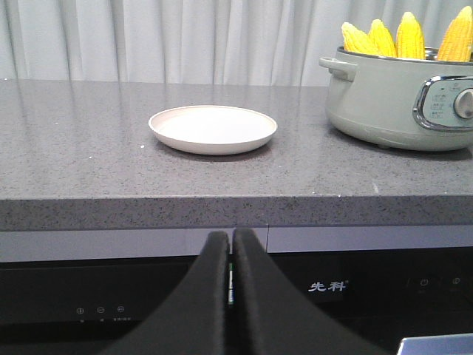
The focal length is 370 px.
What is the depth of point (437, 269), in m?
0.497
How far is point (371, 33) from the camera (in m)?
0.668
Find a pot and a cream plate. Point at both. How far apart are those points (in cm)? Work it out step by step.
Pot: at (395, 103), depth ≈ 51.4 cm
Cream plate: at (209, 129), depth ≈ 60.9 cm
Offset across the image ≈ 26.5 cm
Depth offset = 60.9 - 51.4 = 9.5 cm
Distance = sqrt(offset across the image^2 + depth offset^2) = sqrt(26.5^2 + 9.5^2) = 28.2 cm
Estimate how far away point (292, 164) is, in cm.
50.3
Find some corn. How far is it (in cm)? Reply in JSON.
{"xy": [409, 38], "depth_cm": 64.6}
